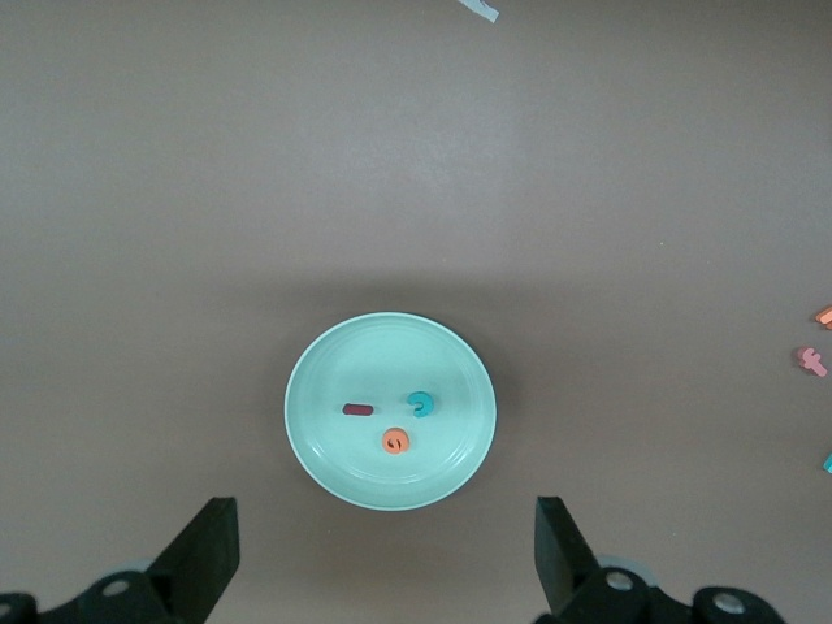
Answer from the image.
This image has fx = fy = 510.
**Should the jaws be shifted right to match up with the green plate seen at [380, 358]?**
No.

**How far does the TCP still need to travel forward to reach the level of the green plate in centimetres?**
Roughly 31.7 centimetres.

